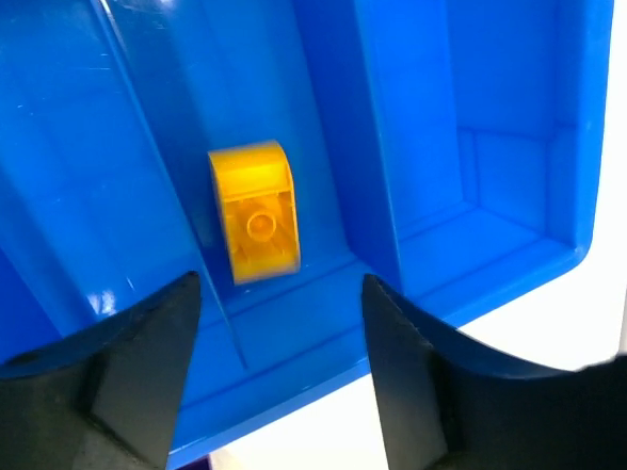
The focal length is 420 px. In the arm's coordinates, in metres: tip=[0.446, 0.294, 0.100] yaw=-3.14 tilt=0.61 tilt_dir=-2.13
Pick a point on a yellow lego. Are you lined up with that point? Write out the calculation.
Yellow lego: at (254, 178)
Where the gripper would land if it went straight down: (248, 236)
Error right in the image ~ 0.003 m
Error up in the image ~ 0.027 m
Image right, in the arm's axes = (cos(yaw), sin(yaw)) = (cos(-3.14), sin(-3.14)) = (-1.000, -0.002)
Image up, in the arm's axes = (-sin(yaw), cos(yaw)) = (0.002, -1.000)
Move = error right * image right + error up * image up = 0.003 * (-1.000, -0.002) + 0.027 * (0.002, -1.000) = (-0.003, -0.027) m
Target = tip + move = (0.446, 0.294) + (-0.003, -0.027) = (0.443, 0.267) m
Distance to move = sqrt((-0.003)**2 + (-0.027)**2) = 0.027 m
Lined up (within 0.02 m)? 0.027 >= 0.02, so no
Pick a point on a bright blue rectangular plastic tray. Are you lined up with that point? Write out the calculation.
Bright blue rectangular plastic tray: at (431, 104)
Where the gripper would land if it went straight down: (248, 236)
Error right in the image ~ 0.115 m
Error up in the image ~ 0.052 m
Image right, in the arm's axes = (cos(yaw), sin(yaw)) = (cos(-3.14), sin(-3.14)) = (-1.000, -0.002)
Image up, in the arm's axes = (-sin(yaw), cos(yaw)) = (0.002, -1.000)
Move = error right * image right + error up * image up = 0.115 * (-1.000, -0.002) + 0.052 * (0.002, -1.000) = (-0.115, -0.052) m
Target = tip + move = (0.446, 0.294) + (-0.115, -0.052) = (0.331, 0.242) m
Distance to move = sqrt((-0.115)**2 + (-0.052)**2) = 0.126 m
Lined up (within 0.02 m)? 0.126 >= 0.02, so no
